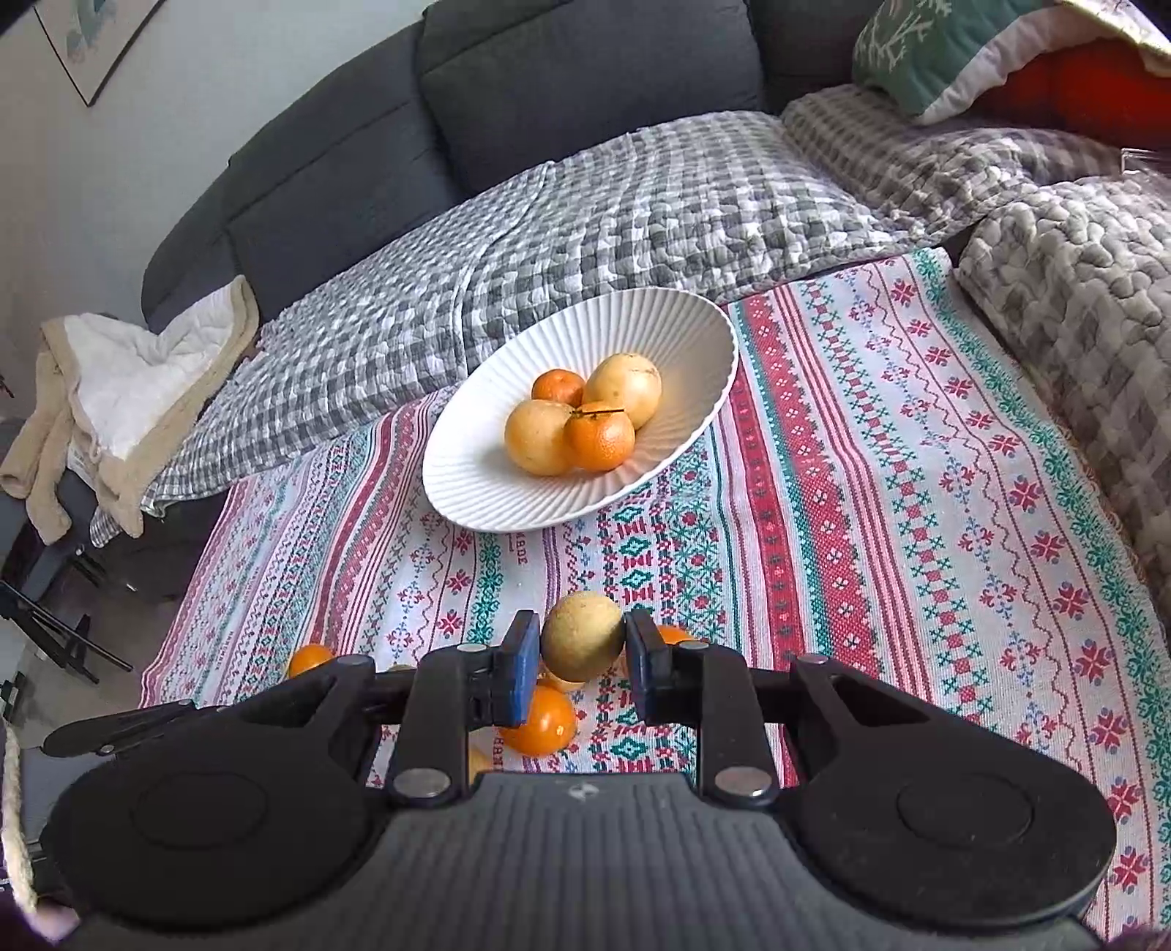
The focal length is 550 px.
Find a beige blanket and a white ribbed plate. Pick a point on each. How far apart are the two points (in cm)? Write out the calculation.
Beige blanket: pixel (119, 391), depth ≈ 93.7 cm
White ribbed plate: pixel (681, 331), depth ≈ 32.8 cm
Difference in the image plane ≈ 117.9 cm
Depth difference = 93.7 − 32.8 = 60.9 cm
Straight-line distance = √(difference in the image plane² + depth difference²) = √(117.9² + 60.9²) = 132.7 cm
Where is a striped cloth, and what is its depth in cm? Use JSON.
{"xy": [884, 503], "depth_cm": 21.5}
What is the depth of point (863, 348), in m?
0.281
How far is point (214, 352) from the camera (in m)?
0.996
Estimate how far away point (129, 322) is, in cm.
120.3
